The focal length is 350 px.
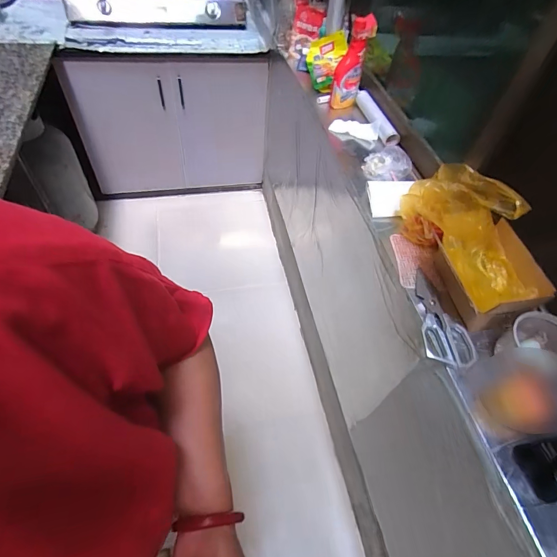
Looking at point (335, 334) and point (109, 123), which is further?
point (109, 123)

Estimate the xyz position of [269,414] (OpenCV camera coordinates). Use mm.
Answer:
(-32, 487, 1262)

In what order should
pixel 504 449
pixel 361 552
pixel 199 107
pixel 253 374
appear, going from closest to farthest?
pixel 504 449
pixel 361 552
pixel 253 374
pixel 199 107

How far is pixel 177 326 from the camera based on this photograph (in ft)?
1.04

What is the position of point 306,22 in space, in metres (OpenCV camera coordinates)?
(0.102, -0.908, 1.246)

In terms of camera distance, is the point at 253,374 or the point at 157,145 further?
the point at 157,145

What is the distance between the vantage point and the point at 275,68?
1437 millimetres

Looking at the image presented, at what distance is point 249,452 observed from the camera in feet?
4.00

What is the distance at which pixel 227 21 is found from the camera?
145.5 cm

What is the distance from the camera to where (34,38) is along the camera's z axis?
1.31 metres

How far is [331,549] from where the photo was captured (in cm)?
106.3

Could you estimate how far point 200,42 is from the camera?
4.588 feet

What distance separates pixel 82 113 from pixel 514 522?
1.86 m

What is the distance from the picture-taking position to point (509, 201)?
588 millimetres

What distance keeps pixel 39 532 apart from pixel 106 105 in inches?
65.95

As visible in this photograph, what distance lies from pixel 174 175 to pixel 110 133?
1.111 feet

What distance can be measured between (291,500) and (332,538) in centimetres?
16.0

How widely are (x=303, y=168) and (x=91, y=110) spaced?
978 millimetres

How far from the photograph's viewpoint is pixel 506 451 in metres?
0.52

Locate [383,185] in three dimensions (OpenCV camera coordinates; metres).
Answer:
(0.248, -0.218, 0.825)

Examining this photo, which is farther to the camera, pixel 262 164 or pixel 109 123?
pixel 262 164

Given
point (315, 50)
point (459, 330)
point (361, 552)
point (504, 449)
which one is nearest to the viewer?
point (504, 449)

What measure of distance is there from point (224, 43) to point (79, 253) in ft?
5.07
